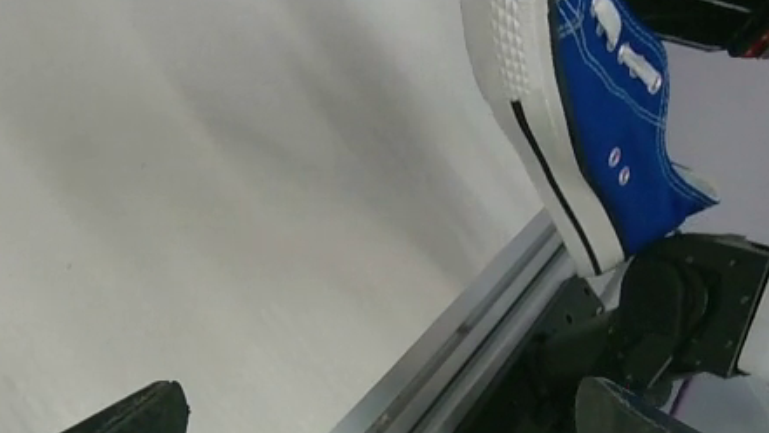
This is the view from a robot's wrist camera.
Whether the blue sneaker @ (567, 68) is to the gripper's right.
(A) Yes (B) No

(A)

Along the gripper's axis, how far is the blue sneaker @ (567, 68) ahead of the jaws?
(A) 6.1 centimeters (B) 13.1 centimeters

(B)

